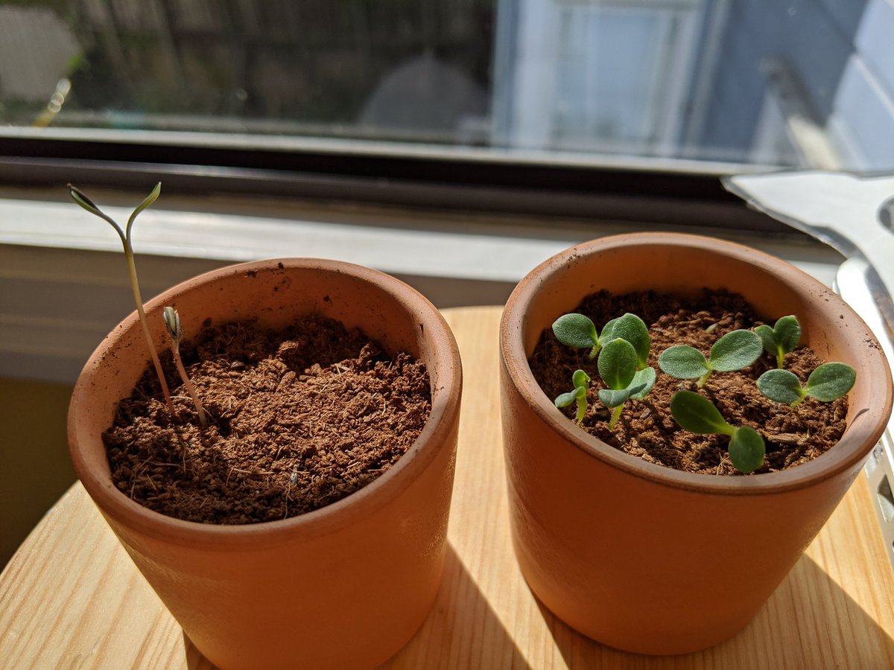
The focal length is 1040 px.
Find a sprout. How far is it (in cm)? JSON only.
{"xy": [130, 269], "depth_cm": 20.1}
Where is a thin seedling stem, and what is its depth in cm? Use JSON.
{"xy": [146, 327], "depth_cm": 20.4}
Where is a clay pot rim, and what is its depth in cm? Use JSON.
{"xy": [314, 517], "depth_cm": 17.3}
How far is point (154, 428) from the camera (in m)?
0.206
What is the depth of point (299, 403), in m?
0.216
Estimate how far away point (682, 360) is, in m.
0.201
